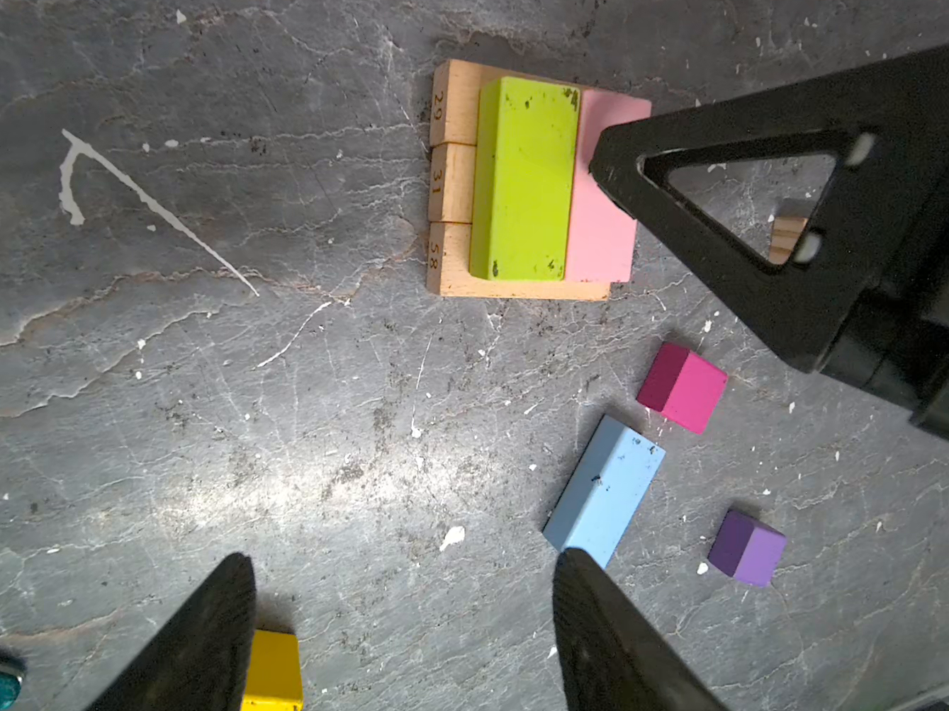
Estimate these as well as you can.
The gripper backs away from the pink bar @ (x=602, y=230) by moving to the left.
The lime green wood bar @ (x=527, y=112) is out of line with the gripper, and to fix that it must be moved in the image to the left.
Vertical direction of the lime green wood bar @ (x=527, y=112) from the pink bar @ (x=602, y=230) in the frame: up
